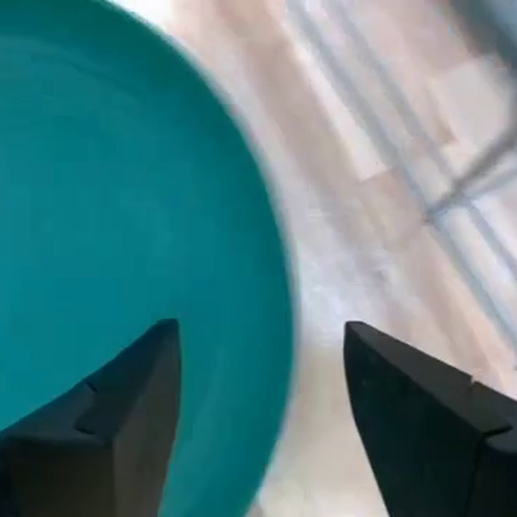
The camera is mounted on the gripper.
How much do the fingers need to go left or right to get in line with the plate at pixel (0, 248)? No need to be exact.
Roughly 10 centimetres to the left for the plate at pixel (0, 248).
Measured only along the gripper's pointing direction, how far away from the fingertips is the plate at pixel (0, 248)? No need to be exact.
Roughly 9 centimetres.
